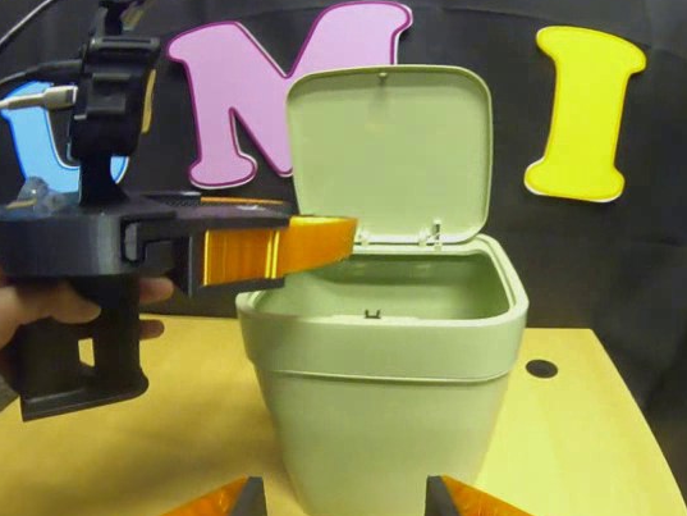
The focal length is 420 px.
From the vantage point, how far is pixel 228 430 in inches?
19.64

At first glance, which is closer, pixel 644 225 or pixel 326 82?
pixel 326 82

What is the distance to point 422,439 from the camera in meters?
0.271

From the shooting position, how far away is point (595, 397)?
1.665 ft

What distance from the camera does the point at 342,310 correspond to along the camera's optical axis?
0.472m

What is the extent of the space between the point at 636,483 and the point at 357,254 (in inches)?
18.46

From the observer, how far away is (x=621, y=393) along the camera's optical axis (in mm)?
506

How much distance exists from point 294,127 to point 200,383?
47.7cm

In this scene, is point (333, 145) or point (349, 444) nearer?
point (349, 444)

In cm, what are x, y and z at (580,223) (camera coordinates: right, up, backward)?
(35.8, 7.2, -55.3)

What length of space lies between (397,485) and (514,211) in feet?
1.478

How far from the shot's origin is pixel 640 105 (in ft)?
1.406

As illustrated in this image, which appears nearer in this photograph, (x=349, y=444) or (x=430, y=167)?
(x=349, y=444)

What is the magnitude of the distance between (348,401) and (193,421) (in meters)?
0.364

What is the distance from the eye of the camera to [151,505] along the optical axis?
0.358 m

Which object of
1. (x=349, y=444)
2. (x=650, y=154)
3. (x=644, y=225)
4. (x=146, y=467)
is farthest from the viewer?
(x=644, y=225)

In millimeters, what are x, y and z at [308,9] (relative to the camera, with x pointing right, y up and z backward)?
(-46, 388, -460)

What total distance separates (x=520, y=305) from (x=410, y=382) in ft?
0.299

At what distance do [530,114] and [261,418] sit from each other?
60.0cm

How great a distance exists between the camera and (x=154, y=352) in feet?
2.335

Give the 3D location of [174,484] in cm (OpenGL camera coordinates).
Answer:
(-20.9, -30.2, -39.5)

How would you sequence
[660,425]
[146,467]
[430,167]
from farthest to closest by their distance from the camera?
[660,425]
[146,467]
[430,167]

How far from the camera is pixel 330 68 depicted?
0.497 m
